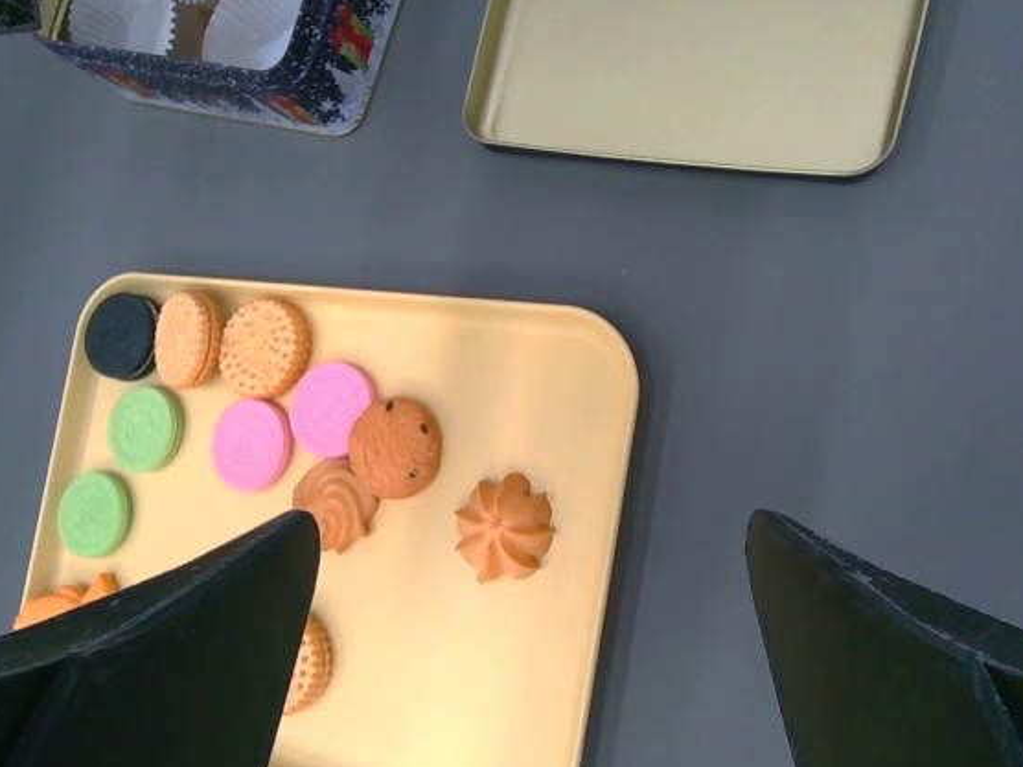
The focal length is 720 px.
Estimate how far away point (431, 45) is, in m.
0.339
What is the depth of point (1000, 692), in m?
0.068
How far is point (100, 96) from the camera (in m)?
0.415
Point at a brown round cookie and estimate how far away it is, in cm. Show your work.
Pixel: (394, 446)
Opposite edges: (396, 398), (396, 497)
Apparent size = 497 − 398 = 99 px
Actual size ≈ 4.2 cm
Depth = focal length × actual size / apparent size = 720 × 4.2 / 99 = 30.5 cm
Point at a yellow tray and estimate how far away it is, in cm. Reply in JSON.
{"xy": [444, 734], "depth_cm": 29.7}
